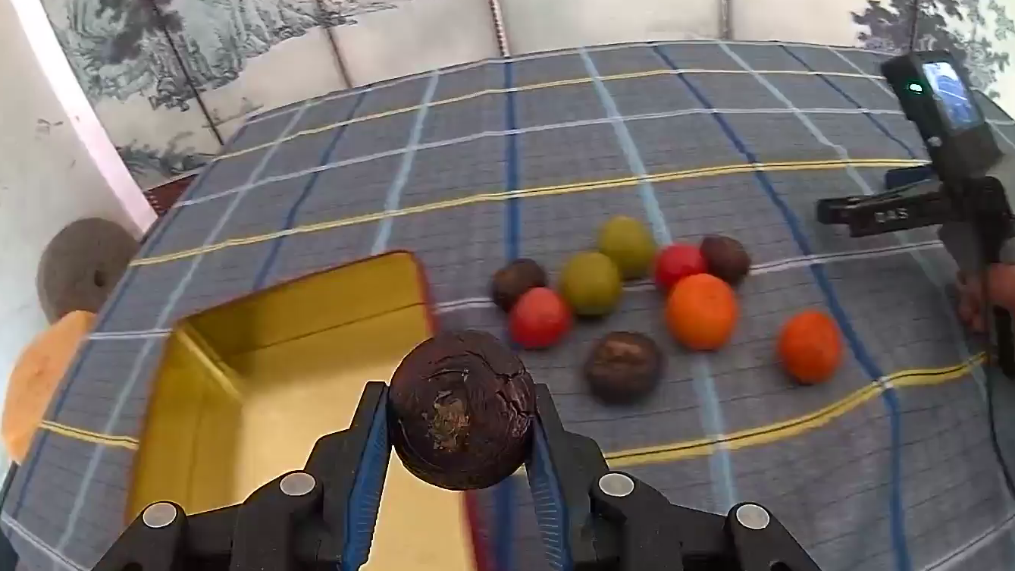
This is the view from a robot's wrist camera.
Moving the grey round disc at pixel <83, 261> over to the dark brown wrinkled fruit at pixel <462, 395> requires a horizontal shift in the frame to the right.
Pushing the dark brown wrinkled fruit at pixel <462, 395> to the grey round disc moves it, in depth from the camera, farther
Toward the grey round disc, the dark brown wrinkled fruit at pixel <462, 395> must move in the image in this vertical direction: up.
